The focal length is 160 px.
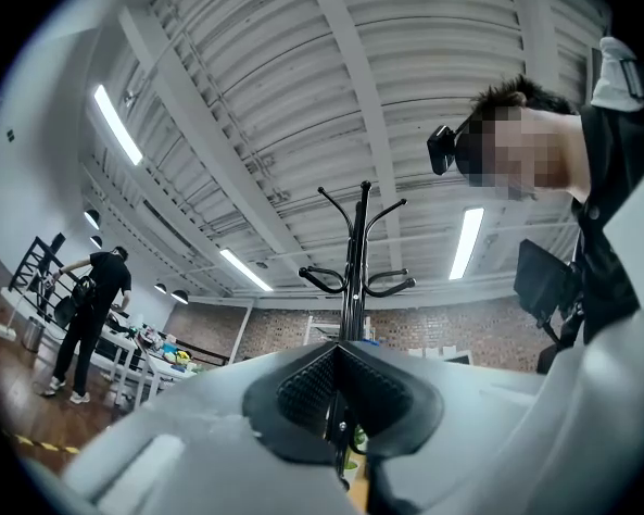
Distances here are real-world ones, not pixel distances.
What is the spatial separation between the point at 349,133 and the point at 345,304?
1665 millimetres

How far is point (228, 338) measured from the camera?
3659 millimetres

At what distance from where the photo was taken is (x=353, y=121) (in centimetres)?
126.1

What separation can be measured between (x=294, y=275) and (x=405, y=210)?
2.50m

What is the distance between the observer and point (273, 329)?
3.44 meters

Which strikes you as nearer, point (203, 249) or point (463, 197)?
point (463, 197)

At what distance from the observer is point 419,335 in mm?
2264

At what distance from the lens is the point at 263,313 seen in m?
3.84

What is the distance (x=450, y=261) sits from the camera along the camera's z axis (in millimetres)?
2361

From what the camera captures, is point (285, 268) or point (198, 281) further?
point (198, 281)

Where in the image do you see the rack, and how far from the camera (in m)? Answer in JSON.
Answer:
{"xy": [360, 262], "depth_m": 0.368}

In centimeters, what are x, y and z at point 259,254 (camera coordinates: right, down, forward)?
(-125.5, -5.5, 317.8)

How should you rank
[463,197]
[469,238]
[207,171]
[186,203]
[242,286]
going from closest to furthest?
[469,238], [463,197], [207,171], [186,203], [242,286]

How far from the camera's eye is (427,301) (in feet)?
8.34

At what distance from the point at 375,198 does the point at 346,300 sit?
5.881ft

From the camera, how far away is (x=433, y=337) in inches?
84.33

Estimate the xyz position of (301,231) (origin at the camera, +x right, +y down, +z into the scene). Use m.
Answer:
(-0.323, -0.398, 2.537)

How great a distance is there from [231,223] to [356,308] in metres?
2.89
